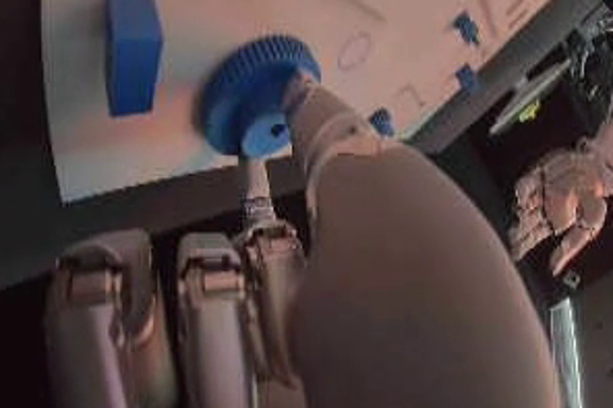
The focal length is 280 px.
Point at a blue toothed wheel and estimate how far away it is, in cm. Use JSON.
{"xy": [257, 94], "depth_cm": 12.4}
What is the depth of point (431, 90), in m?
0.29
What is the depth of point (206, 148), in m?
0.15
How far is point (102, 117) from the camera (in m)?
0.09
